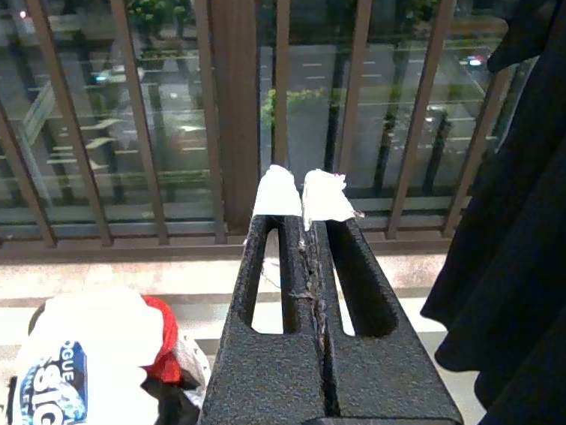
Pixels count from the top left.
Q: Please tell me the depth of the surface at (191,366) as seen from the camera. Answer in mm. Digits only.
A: 931
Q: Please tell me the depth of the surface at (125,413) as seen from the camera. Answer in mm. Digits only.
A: 755
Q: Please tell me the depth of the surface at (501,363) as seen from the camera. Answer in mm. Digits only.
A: 532
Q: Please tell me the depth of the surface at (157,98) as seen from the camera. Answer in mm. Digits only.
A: 860
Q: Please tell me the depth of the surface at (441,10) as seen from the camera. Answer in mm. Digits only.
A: 761
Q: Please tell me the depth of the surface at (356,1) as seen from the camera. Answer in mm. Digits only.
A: 746
